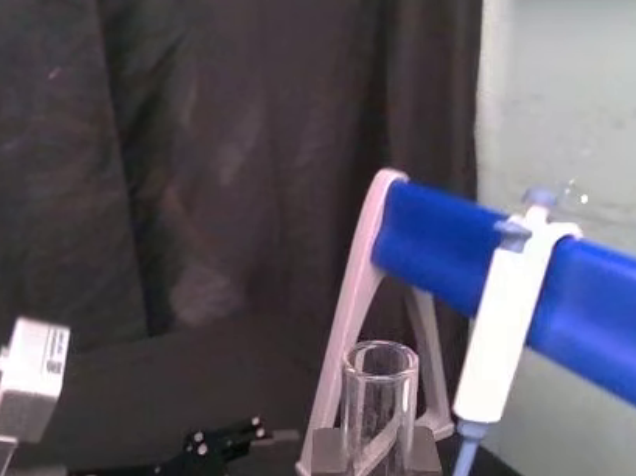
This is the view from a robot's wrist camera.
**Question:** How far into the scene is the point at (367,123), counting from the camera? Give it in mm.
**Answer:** 851 millimeters

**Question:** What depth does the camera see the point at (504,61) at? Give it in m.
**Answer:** 0.849 meters

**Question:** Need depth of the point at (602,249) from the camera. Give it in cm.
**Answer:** 33.2 centimeters

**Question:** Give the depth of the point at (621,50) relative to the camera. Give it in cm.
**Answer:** 70.1 centimeters

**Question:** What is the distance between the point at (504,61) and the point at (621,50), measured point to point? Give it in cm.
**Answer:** 17.6 centimeters

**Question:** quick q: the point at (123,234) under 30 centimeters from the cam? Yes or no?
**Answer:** no

